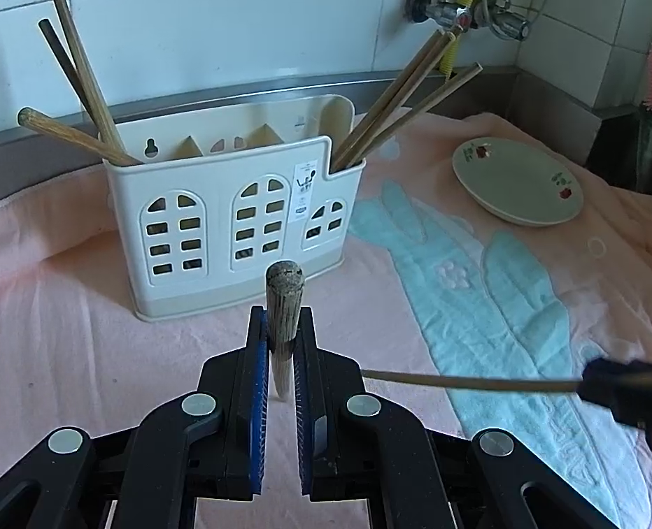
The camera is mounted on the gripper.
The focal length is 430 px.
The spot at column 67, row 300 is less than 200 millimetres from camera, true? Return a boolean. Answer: False
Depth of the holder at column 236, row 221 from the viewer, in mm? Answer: 290
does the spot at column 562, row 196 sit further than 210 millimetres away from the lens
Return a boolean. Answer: True
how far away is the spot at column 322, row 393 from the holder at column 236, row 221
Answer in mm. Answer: 217
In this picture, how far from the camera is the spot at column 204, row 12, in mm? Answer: 325
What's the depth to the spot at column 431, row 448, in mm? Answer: 80
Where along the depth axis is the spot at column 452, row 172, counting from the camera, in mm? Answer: 528
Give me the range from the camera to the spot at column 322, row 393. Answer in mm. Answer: 90
